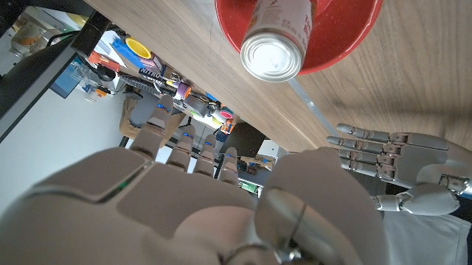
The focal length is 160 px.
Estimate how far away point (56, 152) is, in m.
1.508
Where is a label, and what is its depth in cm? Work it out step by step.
Pixel: (284, 9)
Edge pixels: (254, 10), (311, 29)
Apparent span = sqrt((311 - 254)**2 + (29 - 10)**2) = 60 px
Actual span ~ 5.7 cm
Depth = focal length * actual span / apparent span = 160 * 5.7 / 60 = 15.2 cm
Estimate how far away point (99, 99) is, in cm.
170.9
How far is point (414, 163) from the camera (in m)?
0.267
